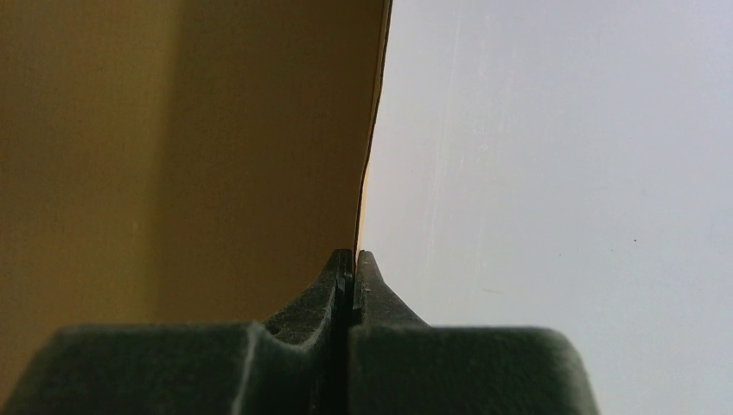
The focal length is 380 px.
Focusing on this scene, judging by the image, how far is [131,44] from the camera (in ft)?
0.652

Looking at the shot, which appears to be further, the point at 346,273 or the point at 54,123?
the point at 54,123

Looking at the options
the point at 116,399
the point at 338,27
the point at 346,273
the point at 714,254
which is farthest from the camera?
the point at 714,254

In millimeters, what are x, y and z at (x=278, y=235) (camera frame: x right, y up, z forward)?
(-47, -13, 195)

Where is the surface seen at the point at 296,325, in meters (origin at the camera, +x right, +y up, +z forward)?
(-0.015, -0.023, 0.075)

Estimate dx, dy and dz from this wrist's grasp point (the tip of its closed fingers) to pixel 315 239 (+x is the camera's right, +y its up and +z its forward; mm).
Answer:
(-22, 4, 40)

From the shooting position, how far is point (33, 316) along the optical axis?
20.7 centimetres

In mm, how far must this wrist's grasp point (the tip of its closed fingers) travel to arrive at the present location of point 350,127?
72

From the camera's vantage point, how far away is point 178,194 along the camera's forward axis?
0.662ft

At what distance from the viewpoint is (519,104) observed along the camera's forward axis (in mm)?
502

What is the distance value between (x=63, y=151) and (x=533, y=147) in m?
0.482

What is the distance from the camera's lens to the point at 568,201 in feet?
1.548

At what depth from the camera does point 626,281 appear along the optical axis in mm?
448

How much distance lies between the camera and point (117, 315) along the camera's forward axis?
0.206 m

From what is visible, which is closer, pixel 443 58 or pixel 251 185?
pixel 251 185

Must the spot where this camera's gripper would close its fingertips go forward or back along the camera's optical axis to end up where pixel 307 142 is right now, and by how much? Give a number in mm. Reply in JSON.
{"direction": "forward", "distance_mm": 45}

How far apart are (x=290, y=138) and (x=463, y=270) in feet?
1.224

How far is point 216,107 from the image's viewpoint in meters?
0.199

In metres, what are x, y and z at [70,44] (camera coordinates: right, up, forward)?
(-0.159, 0.088, 0.198)

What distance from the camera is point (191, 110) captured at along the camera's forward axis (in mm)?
200

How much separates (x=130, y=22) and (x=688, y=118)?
22.36 inches

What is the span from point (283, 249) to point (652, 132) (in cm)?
48.2

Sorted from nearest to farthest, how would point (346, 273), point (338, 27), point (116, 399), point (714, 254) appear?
1. point (116, 399)
2. point (346, 273)
3. point (338, 27)
4. point (714, 254)

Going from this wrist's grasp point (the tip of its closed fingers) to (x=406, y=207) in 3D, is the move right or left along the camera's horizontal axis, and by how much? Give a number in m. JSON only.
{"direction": "right", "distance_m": 0.058}

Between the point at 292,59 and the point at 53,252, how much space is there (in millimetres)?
171

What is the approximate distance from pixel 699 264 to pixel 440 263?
0.299 meters
